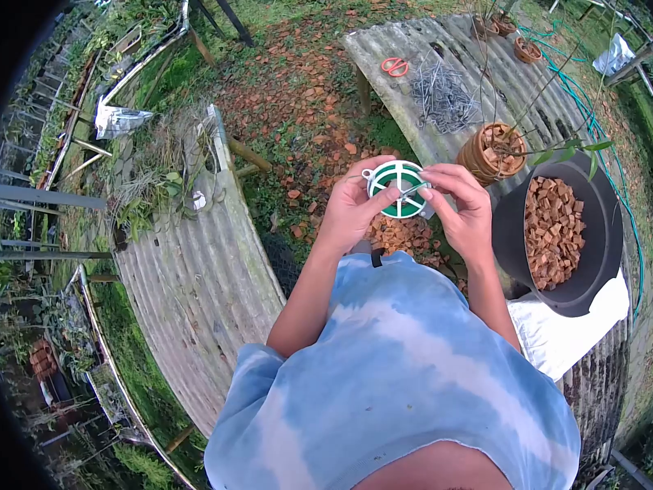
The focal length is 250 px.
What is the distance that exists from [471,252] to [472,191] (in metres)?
0.08

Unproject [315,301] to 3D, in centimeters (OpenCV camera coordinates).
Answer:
(-1.7, 8.6, 37.8)

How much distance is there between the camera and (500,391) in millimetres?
172

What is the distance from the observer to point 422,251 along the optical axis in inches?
52.83

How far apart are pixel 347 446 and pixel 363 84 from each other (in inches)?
55.78

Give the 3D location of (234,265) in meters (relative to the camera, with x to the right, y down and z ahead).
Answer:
(-0.352, 0.073, 0.910)

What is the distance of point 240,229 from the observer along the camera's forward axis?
0.91m

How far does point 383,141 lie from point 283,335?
1300 millimetres

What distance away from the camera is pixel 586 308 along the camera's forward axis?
0.40 meters

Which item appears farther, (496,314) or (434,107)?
(434,107)

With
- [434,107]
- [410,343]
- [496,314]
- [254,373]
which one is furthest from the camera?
[434,107]

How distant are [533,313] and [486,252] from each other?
0.60m

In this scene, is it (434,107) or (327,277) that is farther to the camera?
(434,107)

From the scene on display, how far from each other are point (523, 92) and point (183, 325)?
5.960 ft

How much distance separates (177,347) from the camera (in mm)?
977

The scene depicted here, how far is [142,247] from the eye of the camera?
1019mm

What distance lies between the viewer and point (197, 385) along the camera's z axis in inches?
37.62

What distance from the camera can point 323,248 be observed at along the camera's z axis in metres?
0.35

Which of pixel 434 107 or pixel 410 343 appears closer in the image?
pixel 410 343

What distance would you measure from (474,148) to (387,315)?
51.0cm

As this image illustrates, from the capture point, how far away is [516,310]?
2.103 ft

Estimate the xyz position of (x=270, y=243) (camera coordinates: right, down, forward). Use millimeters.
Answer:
(-312, -11, 1375)

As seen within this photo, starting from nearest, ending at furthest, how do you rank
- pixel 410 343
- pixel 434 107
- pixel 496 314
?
pixel 410 343 < pixel 496 314 < pixel 434 107
